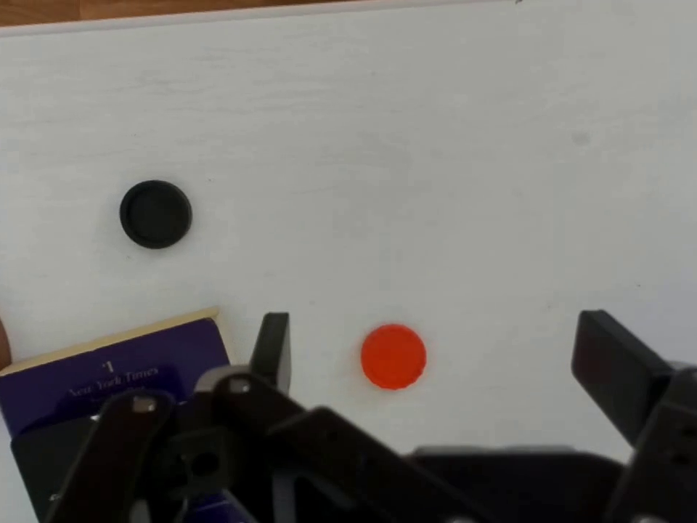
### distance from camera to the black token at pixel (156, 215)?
246 mm.

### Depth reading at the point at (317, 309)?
259 mm.

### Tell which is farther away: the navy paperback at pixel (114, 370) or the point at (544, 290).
The point at (544, 290).

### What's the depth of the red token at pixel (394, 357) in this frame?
261 mm.

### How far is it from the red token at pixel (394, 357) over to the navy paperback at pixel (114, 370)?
128 mm.

